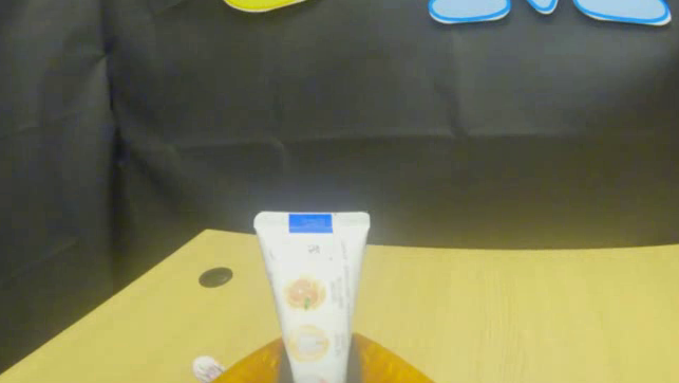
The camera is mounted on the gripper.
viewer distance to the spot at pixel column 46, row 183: 0.54 m
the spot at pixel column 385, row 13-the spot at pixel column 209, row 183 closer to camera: The spot at pixel column 385, row 13
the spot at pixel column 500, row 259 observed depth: 0.45 m
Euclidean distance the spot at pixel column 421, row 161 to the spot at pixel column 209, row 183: 0.44 m
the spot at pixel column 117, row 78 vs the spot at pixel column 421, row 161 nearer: The spot at pixel column 421, row 161
